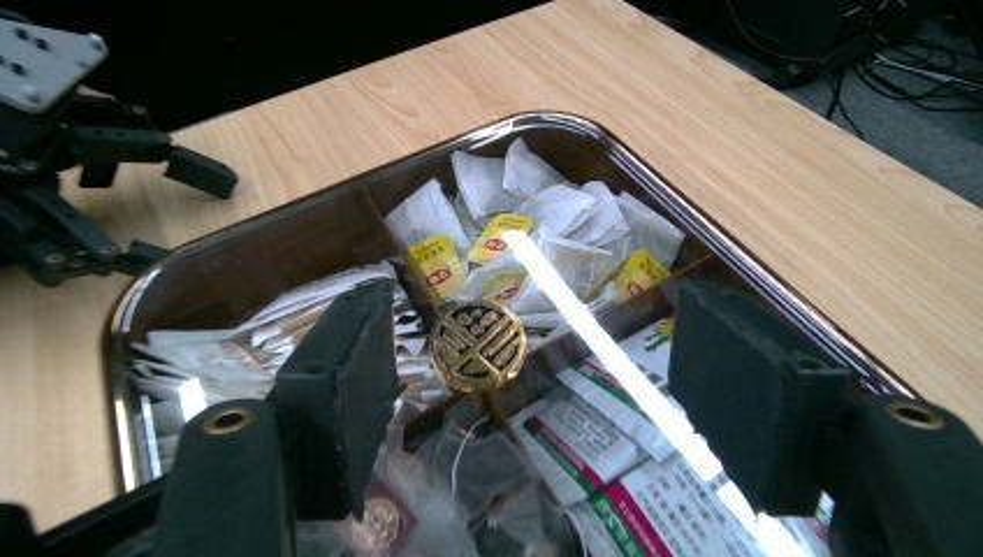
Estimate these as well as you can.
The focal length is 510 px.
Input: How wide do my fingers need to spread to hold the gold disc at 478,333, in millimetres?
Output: Looks like 33 millimetres.
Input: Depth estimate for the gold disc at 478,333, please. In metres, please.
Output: Depth: 0.177 metres.
